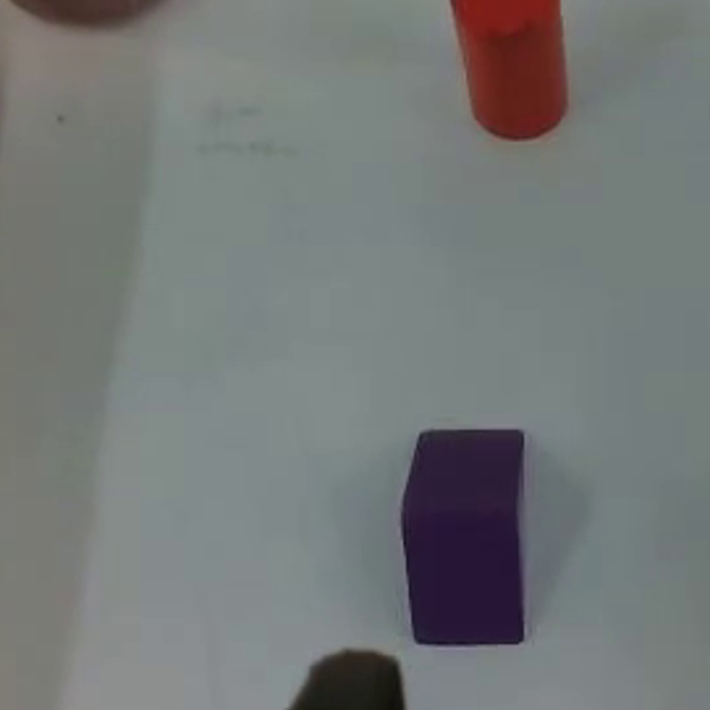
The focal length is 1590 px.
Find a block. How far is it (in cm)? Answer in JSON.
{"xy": [470, 533], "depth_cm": 38.7}
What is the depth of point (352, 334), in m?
0.457
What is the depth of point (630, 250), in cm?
46.0
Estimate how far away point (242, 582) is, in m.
0.430
